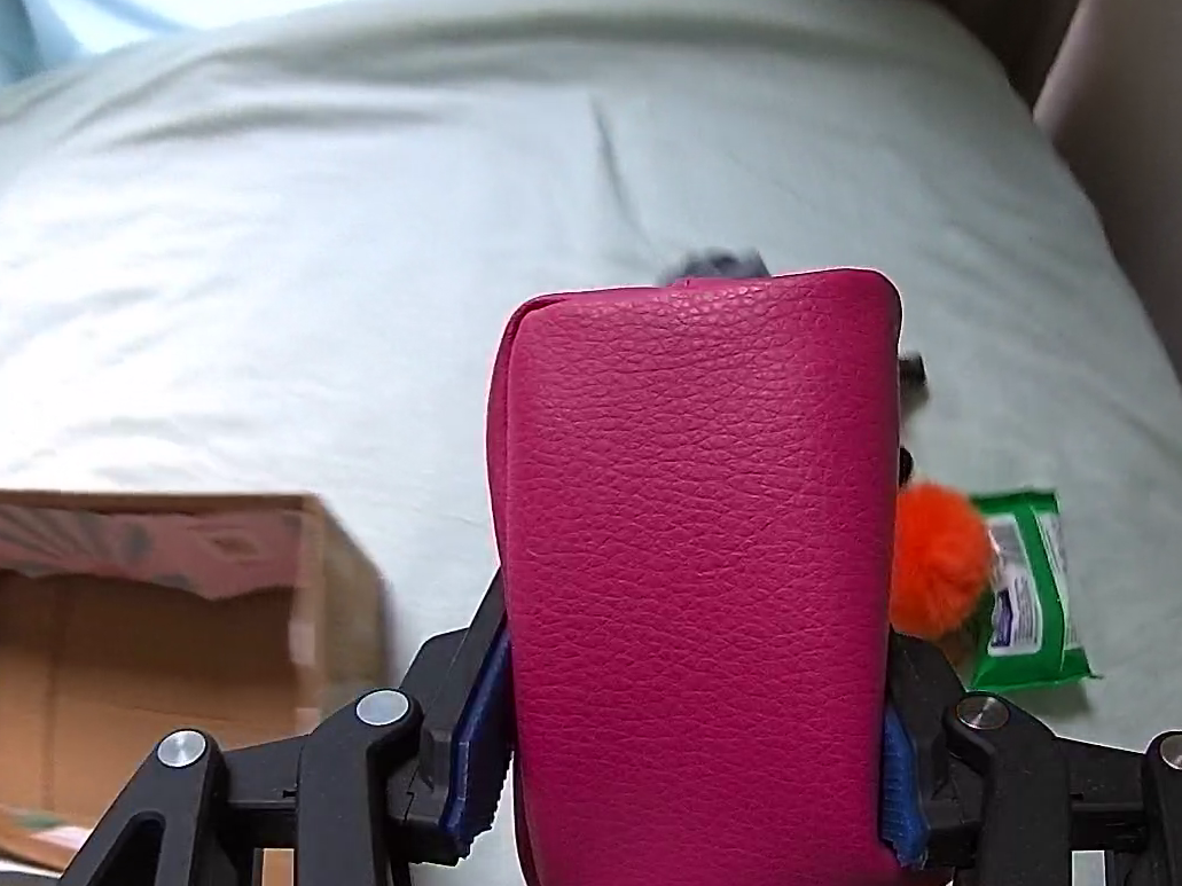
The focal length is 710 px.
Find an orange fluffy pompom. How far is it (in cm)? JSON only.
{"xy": [942, 542], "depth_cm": 27.2}
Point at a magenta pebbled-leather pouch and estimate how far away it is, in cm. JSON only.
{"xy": [694, 454], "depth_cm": 8.9}
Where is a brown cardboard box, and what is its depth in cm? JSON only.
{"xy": [190, 625], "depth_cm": 26.9}
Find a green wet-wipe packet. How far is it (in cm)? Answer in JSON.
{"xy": [1025, 635], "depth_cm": 28.1}
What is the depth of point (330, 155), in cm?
43.9
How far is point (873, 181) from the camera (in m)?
0.470
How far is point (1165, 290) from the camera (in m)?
0.584
